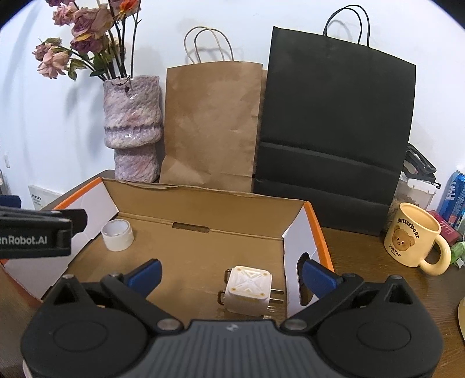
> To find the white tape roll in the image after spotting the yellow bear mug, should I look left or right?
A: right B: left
B
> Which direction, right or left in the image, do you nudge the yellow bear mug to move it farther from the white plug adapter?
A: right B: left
A
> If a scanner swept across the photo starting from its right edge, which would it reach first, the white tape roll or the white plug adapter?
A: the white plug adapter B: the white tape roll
A
